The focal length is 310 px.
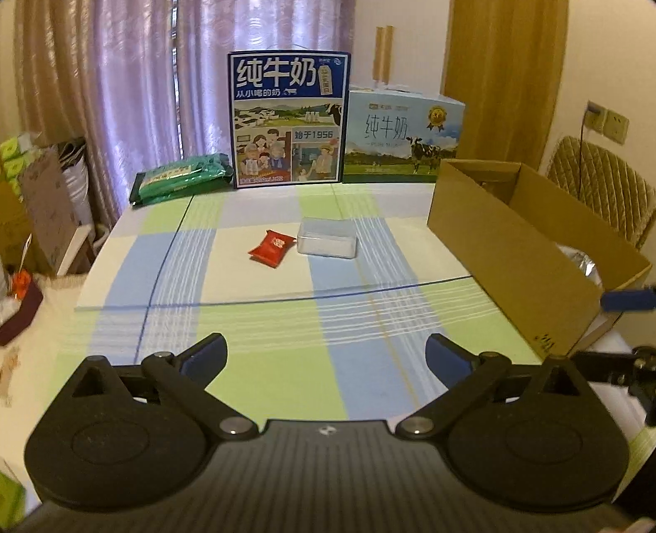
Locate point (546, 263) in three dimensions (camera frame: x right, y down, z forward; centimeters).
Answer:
(24.7, -0.2, 28.9)

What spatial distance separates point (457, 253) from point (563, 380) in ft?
1.367

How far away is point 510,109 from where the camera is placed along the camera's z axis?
2.439 feet

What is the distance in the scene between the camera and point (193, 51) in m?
1.065

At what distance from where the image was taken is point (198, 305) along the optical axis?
1.182ft

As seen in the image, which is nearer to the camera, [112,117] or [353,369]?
[353,369]

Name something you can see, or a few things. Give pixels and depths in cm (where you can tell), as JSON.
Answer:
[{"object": "cardboard box", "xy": [508, 261], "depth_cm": 35.1}, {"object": "red packet", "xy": [272, 248], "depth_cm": 43.3}, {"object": "green wrapped pack", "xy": [180, 178], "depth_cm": 54.5}, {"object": "upright blue milk carton case", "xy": [288, 120], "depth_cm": 53.8}, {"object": "checked tabletop", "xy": [255, 328], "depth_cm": 34.2}, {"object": "clear plastic box", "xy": [328, 243]}]

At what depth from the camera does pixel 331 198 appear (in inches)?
23.19

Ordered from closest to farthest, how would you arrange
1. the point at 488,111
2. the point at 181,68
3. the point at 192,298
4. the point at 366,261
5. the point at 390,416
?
1. the point at 390,416
2. the point at 192,298
3. the point at 366,261
4. the point at 488,111
5. the point at 181,68

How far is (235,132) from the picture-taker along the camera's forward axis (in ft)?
1.729

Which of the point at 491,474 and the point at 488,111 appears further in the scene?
the point at 488,111

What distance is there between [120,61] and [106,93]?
0.170 m

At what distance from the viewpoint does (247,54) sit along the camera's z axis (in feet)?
1.437

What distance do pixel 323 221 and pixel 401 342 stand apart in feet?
0.870

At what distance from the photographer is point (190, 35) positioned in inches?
39.88

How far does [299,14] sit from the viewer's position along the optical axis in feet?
3.527

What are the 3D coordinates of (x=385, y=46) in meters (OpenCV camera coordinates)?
(0.204, -0.772, 0.880)

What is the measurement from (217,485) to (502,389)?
0.266 feet
